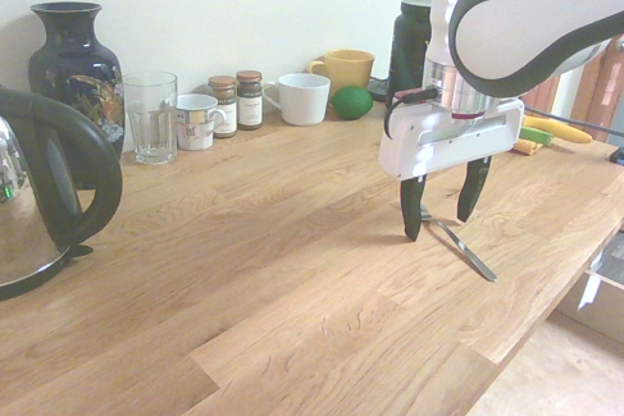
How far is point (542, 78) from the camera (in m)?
0.40
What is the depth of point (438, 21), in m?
0.53
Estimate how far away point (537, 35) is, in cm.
37.8
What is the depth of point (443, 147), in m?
0.57
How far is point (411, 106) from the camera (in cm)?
54.3
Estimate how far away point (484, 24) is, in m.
0.40
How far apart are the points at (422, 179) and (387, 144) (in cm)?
7.2
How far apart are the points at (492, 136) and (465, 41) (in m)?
0.23
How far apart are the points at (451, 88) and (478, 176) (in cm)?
15.4
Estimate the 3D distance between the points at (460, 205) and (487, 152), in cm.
8.7
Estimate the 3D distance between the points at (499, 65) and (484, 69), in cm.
1.2
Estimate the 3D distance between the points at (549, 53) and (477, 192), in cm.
29.9
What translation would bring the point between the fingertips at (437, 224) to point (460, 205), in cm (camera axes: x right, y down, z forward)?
3.4, -2.4, 1.4
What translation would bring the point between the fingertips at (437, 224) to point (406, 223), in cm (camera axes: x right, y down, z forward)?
-4.5, -0.5, -2.3
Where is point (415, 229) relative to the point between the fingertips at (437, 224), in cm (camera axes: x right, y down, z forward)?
-3.6, 0.2, -3.6
